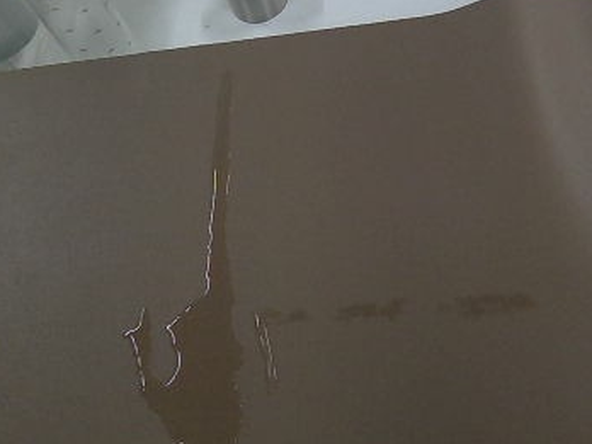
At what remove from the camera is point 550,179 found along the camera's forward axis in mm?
487

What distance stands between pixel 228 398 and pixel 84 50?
0.361 m

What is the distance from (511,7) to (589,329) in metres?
0.244

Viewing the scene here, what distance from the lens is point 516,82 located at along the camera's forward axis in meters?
0.528

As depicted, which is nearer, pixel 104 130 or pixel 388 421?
pixel 388 421

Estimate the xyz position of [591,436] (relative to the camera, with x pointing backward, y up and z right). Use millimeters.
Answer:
(-409, -113, 155)

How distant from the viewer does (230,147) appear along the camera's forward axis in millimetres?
563

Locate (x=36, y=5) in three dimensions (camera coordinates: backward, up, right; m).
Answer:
(-0.661, 0.176, -0.209)

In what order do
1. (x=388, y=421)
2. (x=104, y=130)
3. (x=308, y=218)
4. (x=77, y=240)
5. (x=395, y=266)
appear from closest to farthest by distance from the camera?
(x=388, y=421), (x=395, y=266), (x=308, y=218), (x=77, y=240), (x=104, y=130)

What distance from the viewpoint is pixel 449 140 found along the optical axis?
0.520 meters

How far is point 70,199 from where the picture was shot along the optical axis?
575 mm

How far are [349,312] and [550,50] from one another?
233 millimetres

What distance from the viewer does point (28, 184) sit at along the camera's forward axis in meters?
0.591

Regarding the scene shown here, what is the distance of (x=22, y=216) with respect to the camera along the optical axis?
0.577 metres

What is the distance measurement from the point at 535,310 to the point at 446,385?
0.067 meters

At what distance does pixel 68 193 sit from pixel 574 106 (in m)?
0.355

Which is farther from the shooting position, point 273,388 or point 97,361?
point 97,361

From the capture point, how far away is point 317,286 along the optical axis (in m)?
0.493

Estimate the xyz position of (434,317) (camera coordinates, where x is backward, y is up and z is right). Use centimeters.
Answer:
(-46.3, -5.6, 8.2)

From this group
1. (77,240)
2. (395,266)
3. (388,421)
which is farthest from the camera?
(77,240)

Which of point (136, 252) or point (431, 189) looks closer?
point (431, 189)

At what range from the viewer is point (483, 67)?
1.774 ft

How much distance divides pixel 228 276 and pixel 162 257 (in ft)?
0.163
